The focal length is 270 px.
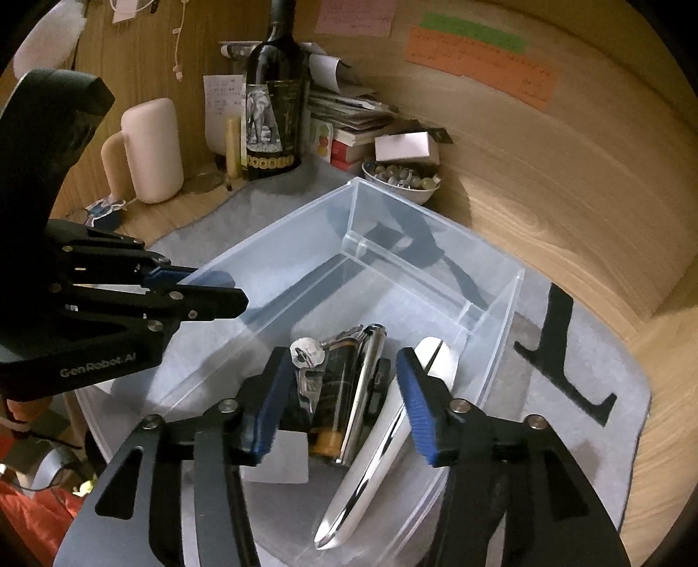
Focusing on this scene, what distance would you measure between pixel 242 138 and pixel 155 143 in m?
0.130

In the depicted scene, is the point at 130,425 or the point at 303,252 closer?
the point at 130,425

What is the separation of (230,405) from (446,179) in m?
0.388

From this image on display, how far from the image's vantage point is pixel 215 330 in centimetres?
19.0

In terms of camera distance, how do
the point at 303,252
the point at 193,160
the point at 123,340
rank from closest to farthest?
the point at 123,340
the point at 303,252
the point at 193,160

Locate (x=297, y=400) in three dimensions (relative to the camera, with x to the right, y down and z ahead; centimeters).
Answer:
(-2.7, 6.6, 15.1)

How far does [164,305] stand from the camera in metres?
0.098

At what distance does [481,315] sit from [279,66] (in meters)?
0.323

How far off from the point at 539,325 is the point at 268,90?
386 mm

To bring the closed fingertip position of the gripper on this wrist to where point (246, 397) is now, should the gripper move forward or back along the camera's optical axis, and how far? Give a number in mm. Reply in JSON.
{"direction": "back", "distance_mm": 49}

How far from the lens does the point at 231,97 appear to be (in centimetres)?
30.6

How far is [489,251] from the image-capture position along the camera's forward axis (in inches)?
7.11

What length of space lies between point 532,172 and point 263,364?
0.376m

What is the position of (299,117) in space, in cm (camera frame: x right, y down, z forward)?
(-5.1, -20.3, 27.0)

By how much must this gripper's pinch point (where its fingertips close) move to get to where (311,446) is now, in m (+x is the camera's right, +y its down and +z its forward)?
(-0.018, 0.050, 0.000)

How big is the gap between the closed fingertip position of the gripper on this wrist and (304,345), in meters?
0.063

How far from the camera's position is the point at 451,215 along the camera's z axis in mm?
375

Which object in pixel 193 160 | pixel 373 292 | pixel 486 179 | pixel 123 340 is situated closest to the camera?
pixel 123 340

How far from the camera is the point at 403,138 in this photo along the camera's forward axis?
28.8 centimetres

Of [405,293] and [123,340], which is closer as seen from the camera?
[123,340]

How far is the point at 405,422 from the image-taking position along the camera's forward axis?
131 millimetres

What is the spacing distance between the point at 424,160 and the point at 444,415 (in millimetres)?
310

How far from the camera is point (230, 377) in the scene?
168 mm

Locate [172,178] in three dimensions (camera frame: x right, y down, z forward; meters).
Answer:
(-0.244, -0.160, 0.308)

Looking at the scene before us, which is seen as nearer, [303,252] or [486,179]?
[303,252]

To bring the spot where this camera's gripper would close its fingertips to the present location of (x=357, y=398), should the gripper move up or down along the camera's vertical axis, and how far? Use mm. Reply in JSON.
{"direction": "down", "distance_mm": 29}

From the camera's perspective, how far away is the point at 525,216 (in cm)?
30.1
